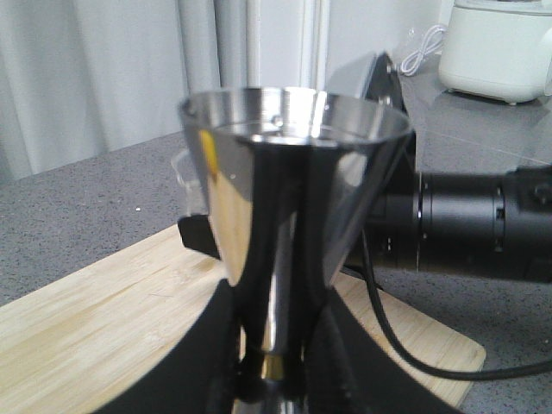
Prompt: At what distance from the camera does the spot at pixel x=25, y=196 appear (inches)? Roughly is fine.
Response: 19 in

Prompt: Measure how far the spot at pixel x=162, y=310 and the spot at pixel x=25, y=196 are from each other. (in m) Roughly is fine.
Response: 0.28 m

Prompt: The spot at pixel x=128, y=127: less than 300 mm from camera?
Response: No

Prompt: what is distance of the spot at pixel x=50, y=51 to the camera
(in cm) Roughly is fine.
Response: 51 cm

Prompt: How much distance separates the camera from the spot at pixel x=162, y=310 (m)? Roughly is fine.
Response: 0.32 m

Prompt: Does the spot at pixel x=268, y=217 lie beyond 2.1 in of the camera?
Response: Yes

